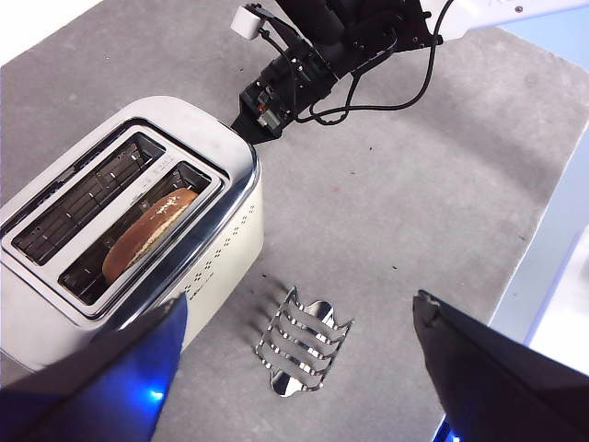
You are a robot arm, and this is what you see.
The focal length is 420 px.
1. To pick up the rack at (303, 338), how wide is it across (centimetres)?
8.6 cm
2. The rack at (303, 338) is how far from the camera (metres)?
0.486 m
